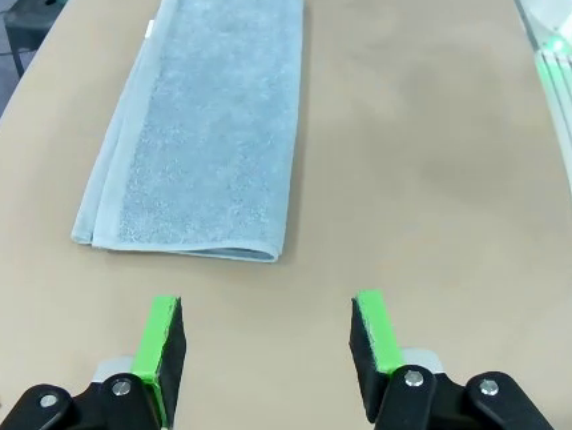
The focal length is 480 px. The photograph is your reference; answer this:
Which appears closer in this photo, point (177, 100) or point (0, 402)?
point (0, 402)

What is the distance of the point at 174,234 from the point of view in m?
0.393

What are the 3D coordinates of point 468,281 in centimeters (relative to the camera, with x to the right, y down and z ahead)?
(15.4, 5.7, 38.6)

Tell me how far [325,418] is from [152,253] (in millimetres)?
190

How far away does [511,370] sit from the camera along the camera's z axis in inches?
13.78

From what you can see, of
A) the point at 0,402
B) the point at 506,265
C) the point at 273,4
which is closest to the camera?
the point at 0,402

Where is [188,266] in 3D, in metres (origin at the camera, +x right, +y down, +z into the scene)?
(-0.078, 0.042, 0.383)

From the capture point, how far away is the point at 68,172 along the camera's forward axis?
0.420 meters

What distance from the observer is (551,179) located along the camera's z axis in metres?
0.440

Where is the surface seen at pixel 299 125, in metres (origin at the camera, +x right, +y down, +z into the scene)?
(0.014, -0.085, 0.456)

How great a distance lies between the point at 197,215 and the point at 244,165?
0.063m

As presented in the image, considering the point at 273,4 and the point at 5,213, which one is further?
the point at 273,4

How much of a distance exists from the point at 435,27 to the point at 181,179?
35.7 cm

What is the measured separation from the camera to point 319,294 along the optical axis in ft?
1.236

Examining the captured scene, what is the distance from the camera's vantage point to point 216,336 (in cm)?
35.7

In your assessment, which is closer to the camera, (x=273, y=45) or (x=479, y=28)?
(x=273, y=45)

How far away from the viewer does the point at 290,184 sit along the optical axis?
0.424 m

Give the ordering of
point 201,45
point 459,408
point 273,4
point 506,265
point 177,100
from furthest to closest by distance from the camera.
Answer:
point 273,4, point 201,45, point 177,100, point 506,265, point 459,408

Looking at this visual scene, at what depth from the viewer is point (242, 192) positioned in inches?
16.31

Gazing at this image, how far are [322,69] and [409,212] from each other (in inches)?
7.17

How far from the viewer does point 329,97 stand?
1.552 feet

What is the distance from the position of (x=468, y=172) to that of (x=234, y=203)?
22.2 cm

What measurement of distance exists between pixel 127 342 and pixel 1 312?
11.7 centimetres
